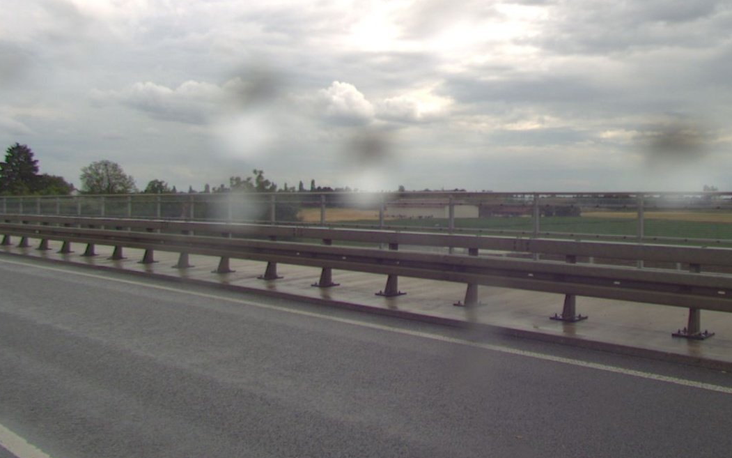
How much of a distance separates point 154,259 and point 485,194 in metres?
6.92

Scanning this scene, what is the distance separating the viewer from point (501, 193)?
38.2 feet

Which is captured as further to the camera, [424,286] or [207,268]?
[207,268]

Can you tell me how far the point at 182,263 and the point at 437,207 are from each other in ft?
15.6

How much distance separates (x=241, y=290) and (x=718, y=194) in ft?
22.2

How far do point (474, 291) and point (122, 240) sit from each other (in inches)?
308

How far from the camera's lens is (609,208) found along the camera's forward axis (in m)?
10.3

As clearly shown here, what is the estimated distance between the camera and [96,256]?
1583cm

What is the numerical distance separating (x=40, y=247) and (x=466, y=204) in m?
11.2

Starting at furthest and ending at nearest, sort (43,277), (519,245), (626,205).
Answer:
(43,277) → (626,205) → (519,245)

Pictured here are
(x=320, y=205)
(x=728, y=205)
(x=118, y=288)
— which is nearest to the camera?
(x=728, y=205)

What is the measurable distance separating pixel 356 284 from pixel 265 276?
2.00 metres

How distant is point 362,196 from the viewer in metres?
14.2

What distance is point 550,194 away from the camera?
10994mm

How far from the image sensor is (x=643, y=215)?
9.87 meters

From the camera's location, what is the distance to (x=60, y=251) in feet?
56.8

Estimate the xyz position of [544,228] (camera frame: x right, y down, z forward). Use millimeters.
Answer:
(3025, -11, 11564)

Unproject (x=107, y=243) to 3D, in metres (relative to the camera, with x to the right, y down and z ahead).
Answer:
(-5.12, 0.26, 14.40)

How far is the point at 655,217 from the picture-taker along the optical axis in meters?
10.0

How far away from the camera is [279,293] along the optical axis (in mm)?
9703

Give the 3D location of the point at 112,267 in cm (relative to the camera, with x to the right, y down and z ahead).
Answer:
(-488, 70, 1399)

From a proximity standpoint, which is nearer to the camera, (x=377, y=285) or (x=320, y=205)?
(x=377, y=285)
